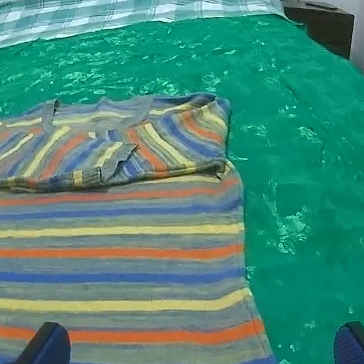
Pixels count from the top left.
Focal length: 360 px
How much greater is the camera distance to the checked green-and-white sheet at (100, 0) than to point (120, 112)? 86.3 cm
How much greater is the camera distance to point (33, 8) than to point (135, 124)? 91.3 cm
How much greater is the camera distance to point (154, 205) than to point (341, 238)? 5.3 cm
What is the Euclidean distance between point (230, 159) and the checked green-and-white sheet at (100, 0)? 129.5 cm
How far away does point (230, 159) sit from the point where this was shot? 39.7 cm
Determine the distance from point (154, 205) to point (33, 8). 147.9 cm
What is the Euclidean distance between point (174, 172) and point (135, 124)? 13.4 cm
